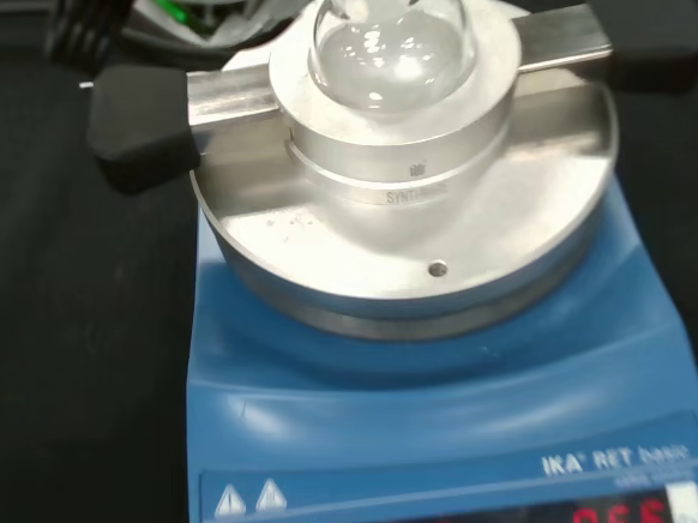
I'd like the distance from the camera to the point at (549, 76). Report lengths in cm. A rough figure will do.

25 cm.

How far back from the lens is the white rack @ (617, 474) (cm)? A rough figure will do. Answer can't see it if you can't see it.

can't see it

